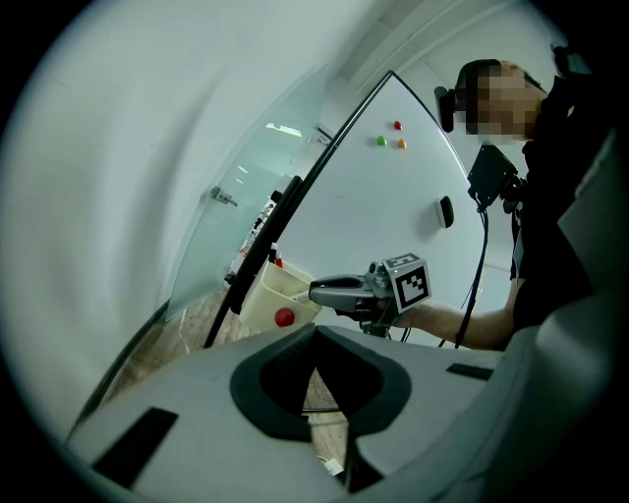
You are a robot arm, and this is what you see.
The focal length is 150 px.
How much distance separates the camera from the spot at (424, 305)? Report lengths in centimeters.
20.7 centimeters.
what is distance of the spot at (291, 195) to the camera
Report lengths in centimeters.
Close to 28.9 centimeters.
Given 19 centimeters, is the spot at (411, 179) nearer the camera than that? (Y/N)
N.
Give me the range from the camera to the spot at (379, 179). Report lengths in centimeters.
Roughly 34.4 centimeters from the viewpoint.
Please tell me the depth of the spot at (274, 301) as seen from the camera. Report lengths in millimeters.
Depth: 219 millimeters.
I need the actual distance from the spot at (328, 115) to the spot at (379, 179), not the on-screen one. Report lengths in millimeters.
About 1983 millimeters apart.
